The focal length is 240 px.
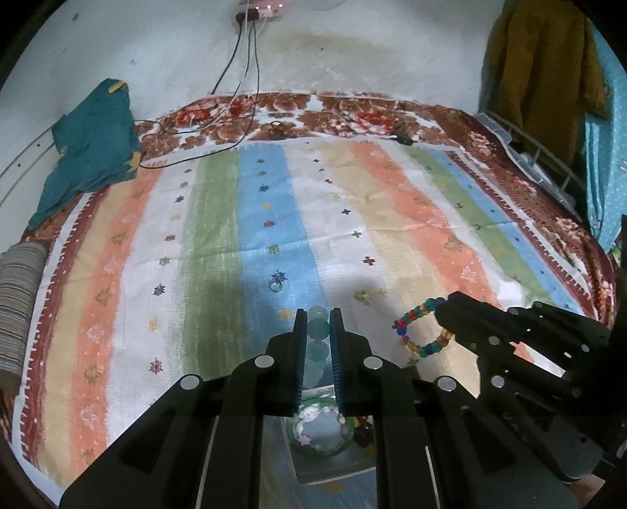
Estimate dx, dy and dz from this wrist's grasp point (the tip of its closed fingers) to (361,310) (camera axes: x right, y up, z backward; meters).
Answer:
(0.061, -0.038, -0.198)

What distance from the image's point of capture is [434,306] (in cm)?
15.0

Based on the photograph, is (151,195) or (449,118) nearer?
(151,195)

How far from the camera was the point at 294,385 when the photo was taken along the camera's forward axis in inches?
2.76

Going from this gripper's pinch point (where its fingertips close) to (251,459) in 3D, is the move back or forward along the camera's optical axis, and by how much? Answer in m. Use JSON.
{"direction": "back", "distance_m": 0.091}

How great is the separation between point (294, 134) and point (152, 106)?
25.37 inches

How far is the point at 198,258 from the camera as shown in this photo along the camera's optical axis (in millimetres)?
361

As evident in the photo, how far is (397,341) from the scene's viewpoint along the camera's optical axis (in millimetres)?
300

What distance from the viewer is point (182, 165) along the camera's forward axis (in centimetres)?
54.2

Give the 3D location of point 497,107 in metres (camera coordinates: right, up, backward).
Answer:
(0.950, 0.801, -0.814)

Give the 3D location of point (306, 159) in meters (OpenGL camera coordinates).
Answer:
(-0.029, 0.256, -0.589)

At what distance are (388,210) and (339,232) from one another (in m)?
0.130

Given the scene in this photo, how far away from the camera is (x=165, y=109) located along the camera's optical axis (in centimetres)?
69.3

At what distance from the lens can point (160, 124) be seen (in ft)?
2.167

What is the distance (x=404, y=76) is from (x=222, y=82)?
0.783 m

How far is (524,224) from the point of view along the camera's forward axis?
531 millimetres

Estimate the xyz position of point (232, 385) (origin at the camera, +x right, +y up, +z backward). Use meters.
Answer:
(-0.027, -0.040, -0.065)

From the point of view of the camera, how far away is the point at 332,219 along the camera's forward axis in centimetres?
44.0

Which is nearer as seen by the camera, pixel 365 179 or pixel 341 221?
pixel 341 221

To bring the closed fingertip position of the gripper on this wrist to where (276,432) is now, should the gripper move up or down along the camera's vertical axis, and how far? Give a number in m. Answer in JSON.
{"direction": "down", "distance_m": 0.157}

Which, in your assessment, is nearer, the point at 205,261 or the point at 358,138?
the point at 205,261

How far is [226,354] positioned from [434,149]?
0.892m

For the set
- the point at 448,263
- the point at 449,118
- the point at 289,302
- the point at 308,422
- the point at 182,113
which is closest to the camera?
the point at 308,422

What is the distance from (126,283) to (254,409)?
15.43 inches

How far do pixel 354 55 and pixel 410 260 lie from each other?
35.14 inches

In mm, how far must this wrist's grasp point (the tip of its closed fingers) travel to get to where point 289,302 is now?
206

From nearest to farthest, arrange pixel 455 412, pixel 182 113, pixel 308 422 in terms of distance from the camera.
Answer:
1. pixel 455 412
2. pixel 308 422
3. pixel 182 113
